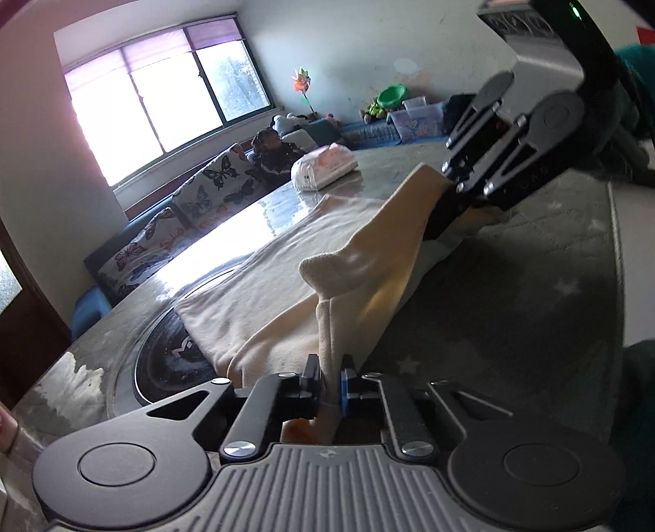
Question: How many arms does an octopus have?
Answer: An octopus has eight arms.

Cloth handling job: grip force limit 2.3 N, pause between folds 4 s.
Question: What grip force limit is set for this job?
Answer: The grip force limit is 2.3 N.

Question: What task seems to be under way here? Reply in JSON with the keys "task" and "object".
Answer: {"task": "handling or folding fabric with grippers", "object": "cream cloth item"}

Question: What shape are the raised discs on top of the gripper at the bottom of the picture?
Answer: They are round.

Question: In this picture, how far from the camera is point (201, 300)? Tell me briefly.
Answer: 36.2 centimetres or so.

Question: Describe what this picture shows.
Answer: Two black grippers are handling a cream piece of fabric on a shiny table, with a sofa, cushions and a bright window behind it.

